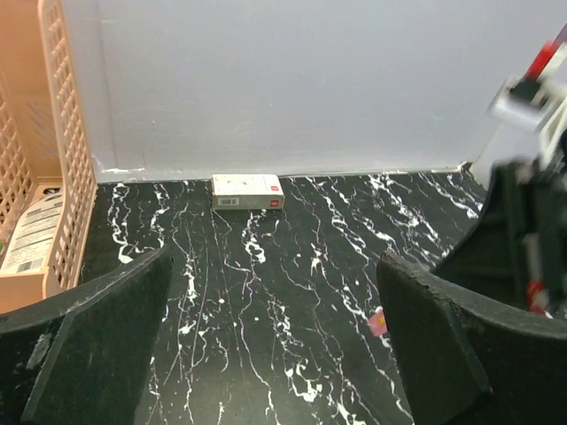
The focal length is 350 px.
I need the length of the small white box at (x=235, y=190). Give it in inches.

4.3 inches

